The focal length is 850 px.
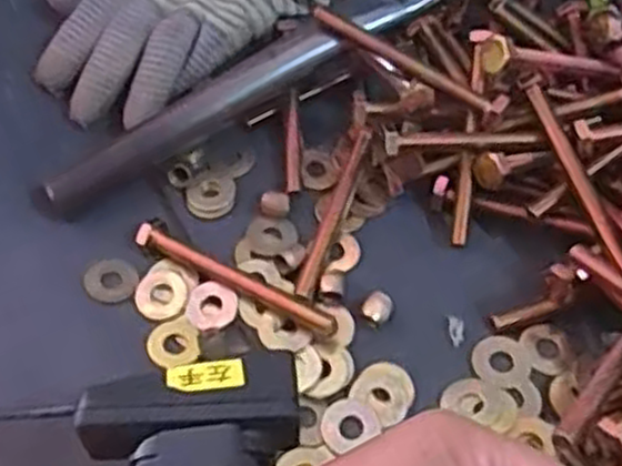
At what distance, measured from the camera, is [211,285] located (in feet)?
1.292

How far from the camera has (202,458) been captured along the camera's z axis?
0.254 metres

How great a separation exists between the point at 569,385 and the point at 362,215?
0.121 meters

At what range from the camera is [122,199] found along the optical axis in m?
0.416

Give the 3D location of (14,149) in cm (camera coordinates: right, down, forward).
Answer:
(-15.1, -4.3, 42.6)

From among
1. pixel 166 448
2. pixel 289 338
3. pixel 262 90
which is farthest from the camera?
pixel 262 90

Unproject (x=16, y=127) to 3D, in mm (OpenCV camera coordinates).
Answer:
(-152, -55, 431)

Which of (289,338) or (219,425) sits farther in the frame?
(289,338)

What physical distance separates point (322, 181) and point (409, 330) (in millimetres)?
92

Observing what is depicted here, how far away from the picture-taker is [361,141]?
42.7 cm

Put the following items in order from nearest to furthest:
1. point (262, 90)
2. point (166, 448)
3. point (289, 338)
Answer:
1. point (166, 448)
2. point (289, 338)
3. point (262, 90)

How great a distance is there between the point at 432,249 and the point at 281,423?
16.8 centimetres

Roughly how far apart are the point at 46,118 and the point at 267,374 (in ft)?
0.750

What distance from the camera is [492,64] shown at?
0.391 m

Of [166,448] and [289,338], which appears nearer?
[166,448]

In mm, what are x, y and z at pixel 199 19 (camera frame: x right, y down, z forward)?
(-58, -111, 437)

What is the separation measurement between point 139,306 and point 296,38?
15.6 centimetres

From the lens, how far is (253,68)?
42.7 centimetres

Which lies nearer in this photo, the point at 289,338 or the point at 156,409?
the point at 156,409

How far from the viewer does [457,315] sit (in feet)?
1.282

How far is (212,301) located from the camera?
39.2 centimetres

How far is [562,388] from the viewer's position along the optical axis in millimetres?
371

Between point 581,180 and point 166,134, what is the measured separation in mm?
198
